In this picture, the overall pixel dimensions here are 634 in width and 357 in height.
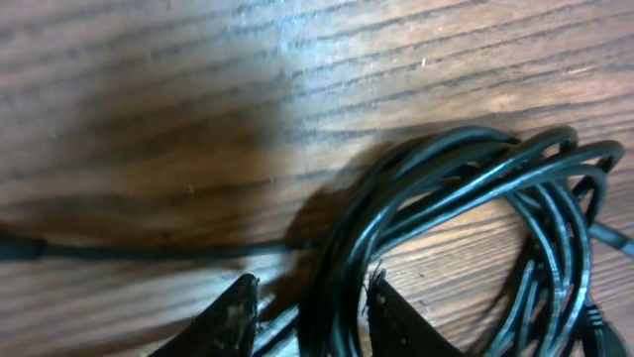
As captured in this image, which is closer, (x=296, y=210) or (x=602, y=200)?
(x=296, y=210)

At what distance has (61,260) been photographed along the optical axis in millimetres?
91

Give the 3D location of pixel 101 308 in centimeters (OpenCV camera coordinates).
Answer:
(-6.6, 4.0, 9.7)

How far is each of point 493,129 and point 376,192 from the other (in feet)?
0.17

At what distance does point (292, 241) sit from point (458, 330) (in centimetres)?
8.7

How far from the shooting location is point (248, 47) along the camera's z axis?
0.09 meters

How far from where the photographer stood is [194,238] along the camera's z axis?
99 mm

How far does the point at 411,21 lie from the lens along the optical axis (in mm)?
101

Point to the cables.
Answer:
(466, 188)

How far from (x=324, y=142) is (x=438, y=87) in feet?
0.14

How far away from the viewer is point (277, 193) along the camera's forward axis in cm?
10.3

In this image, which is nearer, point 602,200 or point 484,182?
point 484,182

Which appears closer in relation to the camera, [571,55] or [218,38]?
[218,38]

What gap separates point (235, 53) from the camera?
0.09 metres

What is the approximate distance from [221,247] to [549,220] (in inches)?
4.79

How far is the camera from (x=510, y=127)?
120 millimetres

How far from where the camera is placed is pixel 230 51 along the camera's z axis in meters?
0.09

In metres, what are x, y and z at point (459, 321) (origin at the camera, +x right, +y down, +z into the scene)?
(0.061, 0.061, 0.137)
